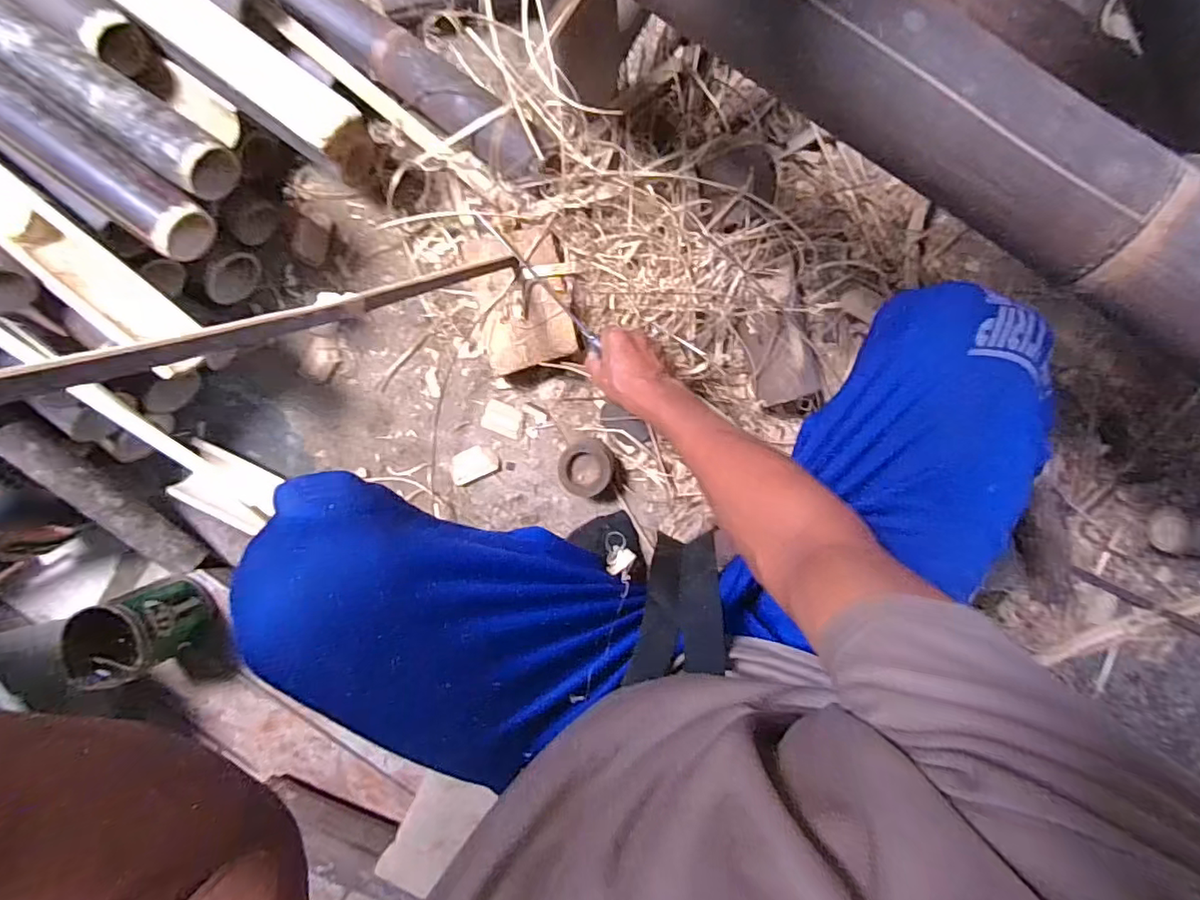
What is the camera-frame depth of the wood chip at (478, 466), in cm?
76.0
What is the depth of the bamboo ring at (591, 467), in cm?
73.0
